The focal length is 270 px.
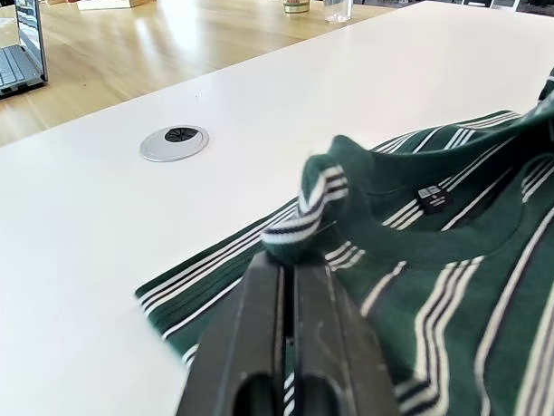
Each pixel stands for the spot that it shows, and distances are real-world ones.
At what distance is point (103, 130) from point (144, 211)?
5.84 inches

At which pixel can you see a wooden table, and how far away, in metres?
(120, 42), 0.572 metres

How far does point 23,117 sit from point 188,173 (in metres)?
0.278

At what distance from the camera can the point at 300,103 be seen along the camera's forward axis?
32.2cm

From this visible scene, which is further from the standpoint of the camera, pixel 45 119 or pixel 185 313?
pixel 45 119

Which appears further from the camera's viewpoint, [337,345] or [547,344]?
[547,344]

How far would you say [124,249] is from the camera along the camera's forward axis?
0.180m

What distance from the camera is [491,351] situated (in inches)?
4.11

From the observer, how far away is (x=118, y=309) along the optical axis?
14.9 cm

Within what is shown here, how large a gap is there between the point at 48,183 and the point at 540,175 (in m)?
0.373

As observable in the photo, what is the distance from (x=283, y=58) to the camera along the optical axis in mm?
433

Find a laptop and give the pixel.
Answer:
(13, 56)

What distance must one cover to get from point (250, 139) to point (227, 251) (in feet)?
0.456

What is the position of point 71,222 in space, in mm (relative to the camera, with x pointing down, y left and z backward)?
(11, 149, -202)

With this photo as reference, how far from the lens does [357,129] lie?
0.272 meters

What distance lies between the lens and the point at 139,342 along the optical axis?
13.7cm

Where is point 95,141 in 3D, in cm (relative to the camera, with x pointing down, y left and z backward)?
(-6.5, 18.0, -27.9)

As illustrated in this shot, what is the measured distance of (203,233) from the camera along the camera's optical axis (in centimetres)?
18.5

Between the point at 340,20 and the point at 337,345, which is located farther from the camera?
the point at 340,20
